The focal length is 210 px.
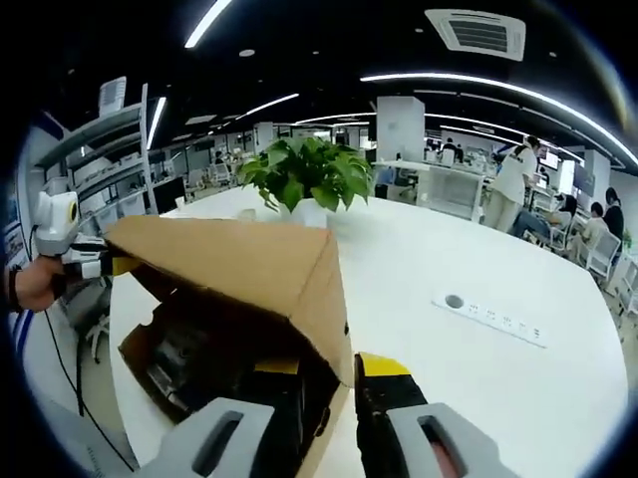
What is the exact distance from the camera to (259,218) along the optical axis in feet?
2.682

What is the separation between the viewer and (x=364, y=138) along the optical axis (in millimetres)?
5188

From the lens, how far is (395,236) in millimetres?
630

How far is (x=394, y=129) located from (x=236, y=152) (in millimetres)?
4284

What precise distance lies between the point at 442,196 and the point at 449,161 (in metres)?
3.837

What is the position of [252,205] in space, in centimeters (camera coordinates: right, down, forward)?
(-39.1, -25.8, 100.3)

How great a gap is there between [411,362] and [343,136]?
624.9cm

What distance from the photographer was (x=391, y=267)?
481 millimetres

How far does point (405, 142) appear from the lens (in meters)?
4.565

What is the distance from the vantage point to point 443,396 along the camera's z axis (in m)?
0.204

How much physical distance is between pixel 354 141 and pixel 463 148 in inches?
126.59

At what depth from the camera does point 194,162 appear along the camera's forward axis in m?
4.704

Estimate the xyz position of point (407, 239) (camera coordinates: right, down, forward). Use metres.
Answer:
(0.237, -0.051, 0.612)

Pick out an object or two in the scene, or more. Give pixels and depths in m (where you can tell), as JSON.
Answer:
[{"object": "socket strip", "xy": [493, 314], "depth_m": 0.317}, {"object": "open box", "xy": [140, 358]}, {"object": "lid", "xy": [240, 264]}, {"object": "white pot", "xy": [311, 214], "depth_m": 0.587}]

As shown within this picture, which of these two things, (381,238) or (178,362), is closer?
(178,362)

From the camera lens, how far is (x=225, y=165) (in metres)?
4.531

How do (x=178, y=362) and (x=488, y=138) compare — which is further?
(x=488, y=138)

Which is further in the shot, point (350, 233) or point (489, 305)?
point (350, 233)
